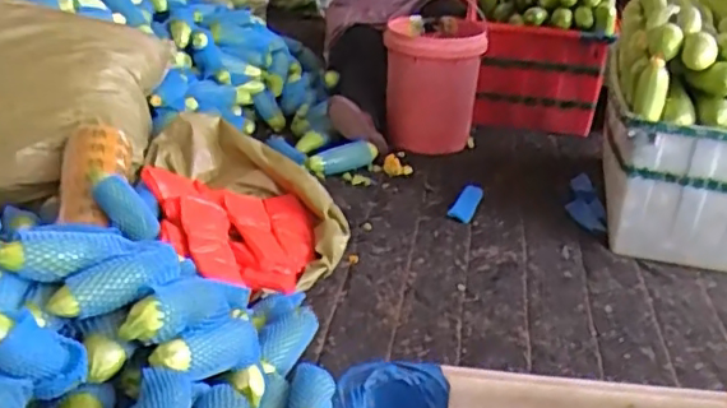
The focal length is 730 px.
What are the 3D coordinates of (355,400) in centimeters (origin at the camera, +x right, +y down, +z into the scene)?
(-0.8, 19.9, 73.5)

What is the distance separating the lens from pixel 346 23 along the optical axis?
99.38 inches

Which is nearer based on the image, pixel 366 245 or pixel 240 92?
pixel 366 245

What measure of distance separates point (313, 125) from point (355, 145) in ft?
0.684

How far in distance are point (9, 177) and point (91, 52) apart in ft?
1.284

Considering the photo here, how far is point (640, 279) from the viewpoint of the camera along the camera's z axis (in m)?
1.618

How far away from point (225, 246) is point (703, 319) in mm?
994

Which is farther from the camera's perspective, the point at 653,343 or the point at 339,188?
the point at 339,188

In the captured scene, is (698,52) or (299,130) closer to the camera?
(698,52)

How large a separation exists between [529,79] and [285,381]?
1431 mm

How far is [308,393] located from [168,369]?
27.3 cm

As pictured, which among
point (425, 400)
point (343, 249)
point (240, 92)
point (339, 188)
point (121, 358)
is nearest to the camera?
point (425, 400)

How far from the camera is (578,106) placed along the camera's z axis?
2.268 metres

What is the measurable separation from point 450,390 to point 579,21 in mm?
1753

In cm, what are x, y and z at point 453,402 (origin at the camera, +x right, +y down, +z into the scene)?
(9.6, 21.1, 77.3)

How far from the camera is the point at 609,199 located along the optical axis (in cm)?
178.0

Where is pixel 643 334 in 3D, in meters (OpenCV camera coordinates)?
(0.556, 0.259, 1.441)

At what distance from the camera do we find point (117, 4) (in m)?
2.110

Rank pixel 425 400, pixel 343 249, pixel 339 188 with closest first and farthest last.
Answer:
1. pixel 425 400
2. pixel 343 249
3. pixel 339 188

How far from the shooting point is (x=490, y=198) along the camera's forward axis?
192.4 cm

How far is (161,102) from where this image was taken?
1.878 m

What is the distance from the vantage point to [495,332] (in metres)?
1.432

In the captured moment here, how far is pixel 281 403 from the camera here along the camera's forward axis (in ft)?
3.810
